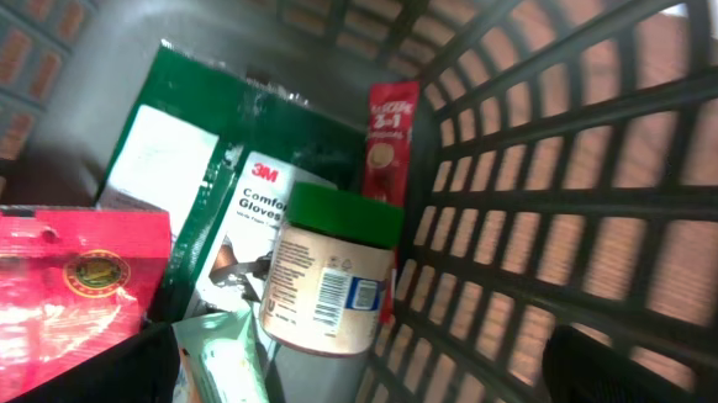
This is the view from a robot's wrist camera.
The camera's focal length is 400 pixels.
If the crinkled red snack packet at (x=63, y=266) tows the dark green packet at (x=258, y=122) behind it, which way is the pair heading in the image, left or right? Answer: left
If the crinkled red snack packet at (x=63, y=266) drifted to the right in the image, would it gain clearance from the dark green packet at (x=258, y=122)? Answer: no
